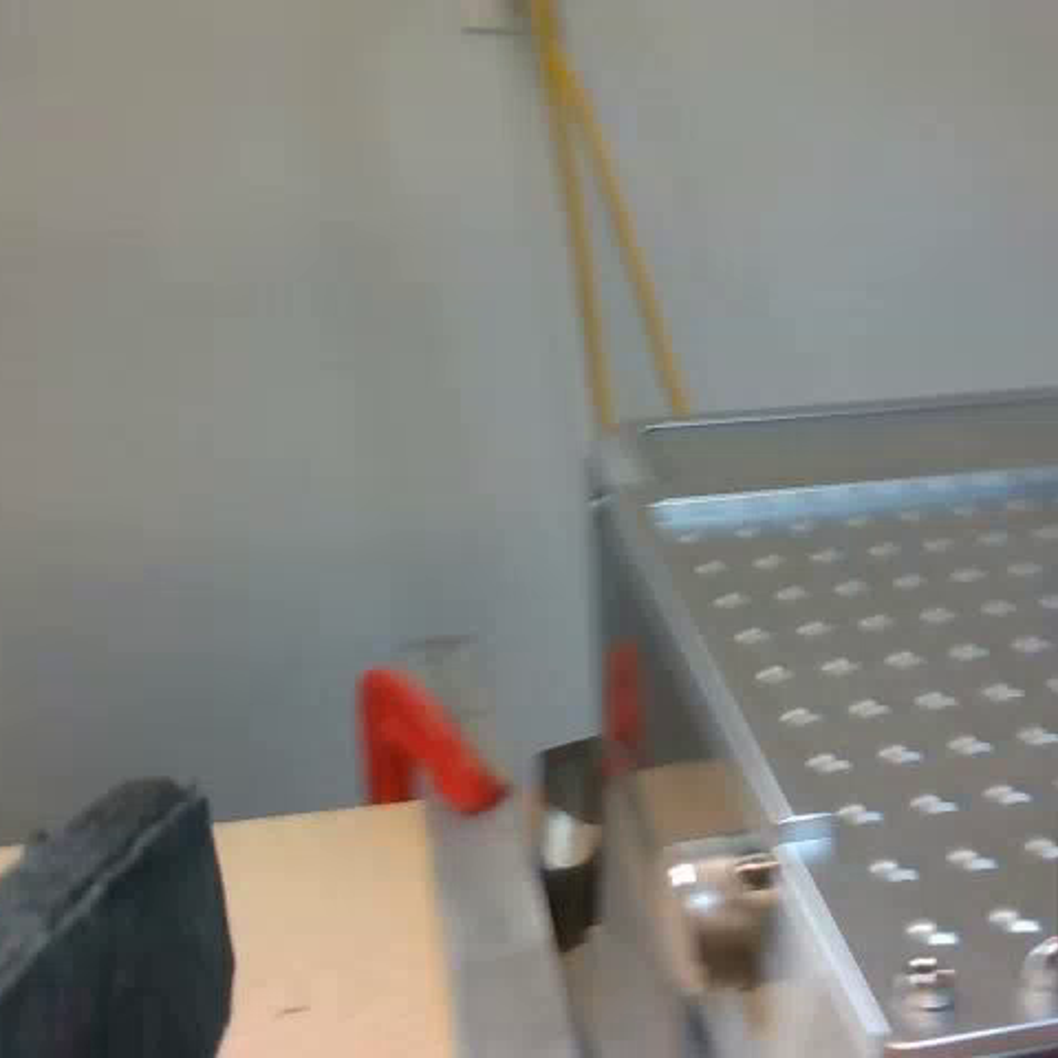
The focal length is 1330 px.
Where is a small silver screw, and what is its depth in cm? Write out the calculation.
Position in the image: (926, 981)
Opposite edges: (898, 984), (953, 984)
Apparent span = 953 − 898 = 55 px
Actual span ≈ 1.0 cm
Distance = focal length × actual span / apparent span = 1330 × 1.0 / 55 = 24.2 cm
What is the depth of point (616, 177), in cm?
84.3
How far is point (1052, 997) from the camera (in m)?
0.250
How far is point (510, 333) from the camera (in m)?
0.843
